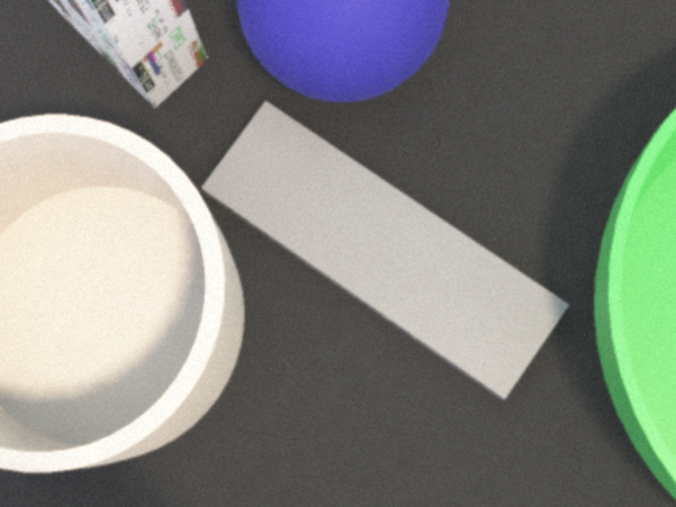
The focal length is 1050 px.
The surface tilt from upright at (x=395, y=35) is 37°.
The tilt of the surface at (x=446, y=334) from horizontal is 0°.
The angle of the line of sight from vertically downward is 10°.
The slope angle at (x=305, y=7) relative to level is 36°.
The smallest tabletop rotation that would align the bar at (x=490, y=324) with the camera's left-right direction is 35°.
